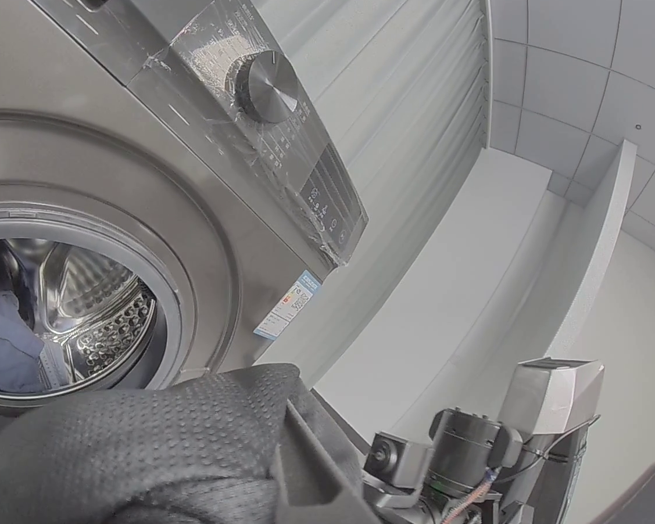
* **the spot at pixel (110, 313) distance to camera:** 0.50 meters
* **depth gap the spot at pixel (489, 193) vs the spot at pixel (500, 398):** 0.43 meters
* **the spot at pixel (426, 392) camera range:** 2.39 meters
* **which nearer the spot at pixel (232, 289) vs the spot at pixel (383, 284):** the spot at pixel (232, 289)
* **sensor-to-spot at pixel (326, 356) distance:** 2.32 meters
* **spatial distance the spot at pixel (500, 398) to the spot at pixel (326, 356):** 1.46 meters
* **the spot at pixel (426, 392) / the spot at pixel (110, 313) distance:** 2.45 meters
